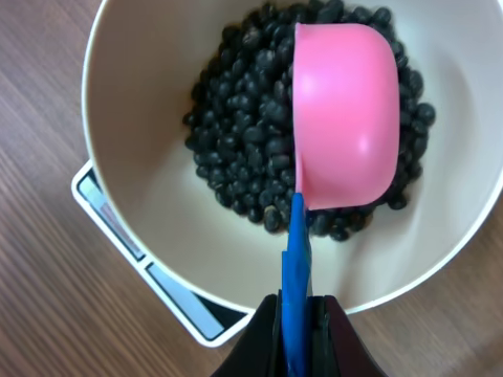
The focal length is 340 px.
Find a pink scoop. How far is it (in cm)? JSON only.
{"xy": [347, 116], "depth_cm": 12.0}
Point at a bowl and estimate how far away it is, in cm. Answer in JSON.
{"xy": [112, 178], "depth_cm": 14.0}
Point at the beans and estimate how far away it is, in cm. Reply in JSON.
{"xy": [238, 137], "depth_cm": 18.0}
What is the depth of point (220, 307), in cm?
22.3
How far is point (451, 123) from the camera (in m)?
0.159
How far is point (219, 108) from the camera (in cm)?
18.0
